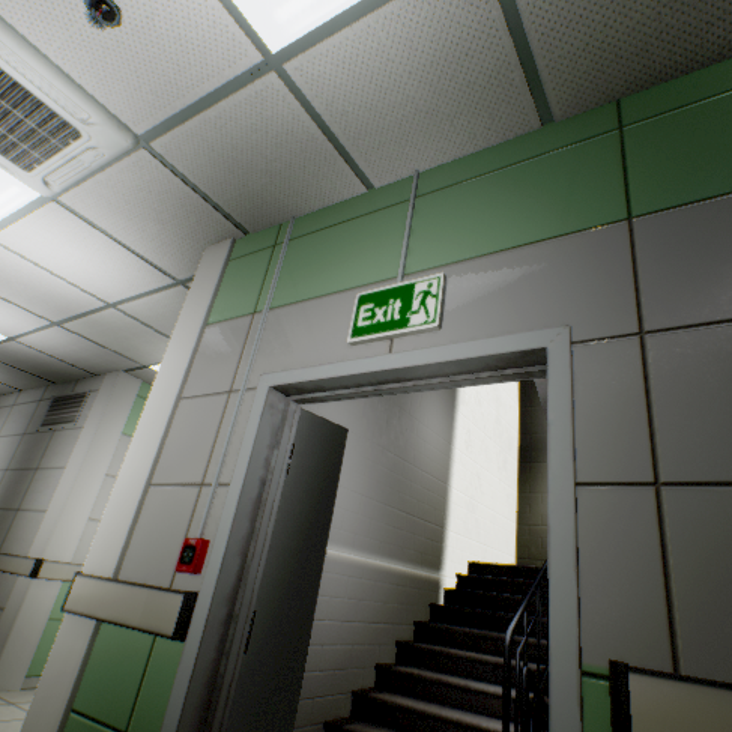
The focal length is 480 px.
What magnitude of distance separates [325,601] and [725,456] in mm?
3241

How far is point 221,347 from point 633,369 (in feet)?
7.25

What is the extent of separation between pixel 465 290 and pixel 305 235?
4.19 ft

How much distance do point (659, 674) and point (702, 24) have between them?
2184 mm

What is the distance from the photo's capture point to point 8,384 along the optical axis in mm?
7352

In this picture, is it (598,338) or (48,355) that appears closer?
(598,338)

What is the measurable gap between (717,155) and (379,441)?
3.53 meters

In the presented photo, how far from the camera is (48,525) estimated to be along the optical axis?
5.43m

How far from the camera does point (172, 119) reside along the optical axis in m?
2.59

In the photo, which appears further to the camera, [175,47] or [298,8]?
[175,47]

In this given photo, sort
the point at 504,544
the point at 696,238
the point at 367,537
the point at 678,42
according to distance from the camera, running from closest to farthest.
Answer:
the point at 696,238
the point at 678,42
the point at 367,537
the point at 504,544

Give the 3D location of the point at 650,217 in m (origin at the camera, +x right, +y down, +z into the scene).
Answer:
(1.05, -0.55, 1.68)

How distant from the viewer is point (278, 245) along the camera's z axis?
10.0 ft

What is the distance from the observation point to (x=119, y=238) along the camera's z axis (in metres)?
3.62

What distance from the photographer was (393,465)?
478 centimetres

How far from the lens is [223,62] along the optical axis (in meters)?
2.23

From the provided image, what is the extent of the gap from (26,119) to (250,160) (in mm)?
1148

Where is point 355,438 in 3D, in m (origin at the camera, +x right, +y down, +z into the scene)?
(-0.08, 0.65, 4.33)

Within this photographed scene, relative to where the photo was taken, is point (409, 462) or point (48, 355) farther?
point (48, 355)

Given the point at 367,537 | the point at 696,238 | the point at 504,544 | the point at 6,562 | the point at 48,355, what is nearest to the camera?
the point at 696,238

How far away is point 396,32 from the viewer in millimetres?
1962

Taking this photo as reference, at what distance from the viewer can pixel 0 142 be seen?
9.43 feet

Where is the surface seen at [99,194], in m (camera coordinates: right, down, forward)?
(-1.67, -1.09, 3.22)
